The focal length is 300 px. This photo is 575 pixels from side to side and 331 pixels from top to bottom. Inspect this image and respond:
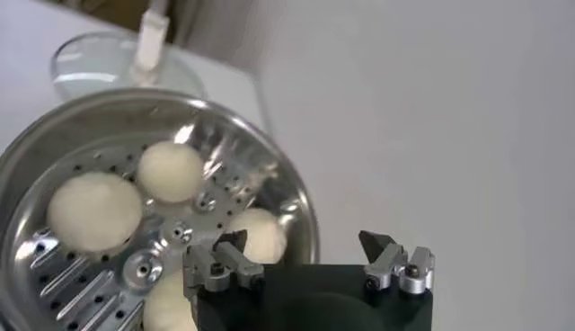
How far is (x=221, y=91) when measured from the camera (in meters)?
0.751

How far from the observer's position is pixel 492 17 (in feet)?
1.233

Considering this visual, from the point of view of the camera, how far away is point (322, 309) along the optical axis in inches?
5.12

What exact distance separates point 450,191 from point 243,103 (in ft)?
1.805

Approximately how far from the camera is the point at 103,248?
0.275 meters

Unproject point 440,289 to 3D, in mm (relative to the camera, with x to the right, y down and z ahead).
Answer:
(197, 161, 384)

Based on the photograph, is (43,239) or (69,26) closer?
(43,239)

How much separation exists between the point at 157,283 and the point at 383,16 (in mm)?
546

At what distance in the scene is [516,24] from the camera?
355mm

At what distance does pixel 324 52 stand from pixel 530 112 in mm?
434

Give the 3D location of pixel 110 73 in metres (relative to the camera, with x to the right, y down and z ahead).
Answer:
(-0.361, -0.186, 0.582)

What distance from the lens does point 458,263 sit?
1.205 feet

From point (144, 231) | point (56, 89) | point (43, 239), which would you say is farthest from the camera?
point (56, 89)

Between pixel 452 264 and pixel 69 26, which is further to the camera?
pixel 69 26

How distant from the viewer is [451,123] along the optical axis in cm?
39.9

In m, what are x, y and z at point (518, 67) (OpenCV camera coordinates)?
(0.270, -0.118, 0.345)

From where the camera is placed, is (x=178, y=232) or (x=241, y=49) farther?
(x=241, y=49)

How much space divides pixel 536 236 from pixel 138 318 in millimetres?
409

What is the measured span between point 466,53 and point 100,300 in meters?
0.509

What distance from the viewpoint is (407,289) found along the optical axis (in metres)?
0.149

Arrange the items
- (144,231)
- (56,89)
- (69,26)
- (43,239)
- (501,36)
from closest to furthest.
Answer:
(43,239), (144,231), (501,36), (56,89), (69,26)

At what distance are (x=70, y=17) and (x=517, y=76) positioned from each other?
0.809 metres

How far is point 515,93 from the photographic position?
0.343 metres
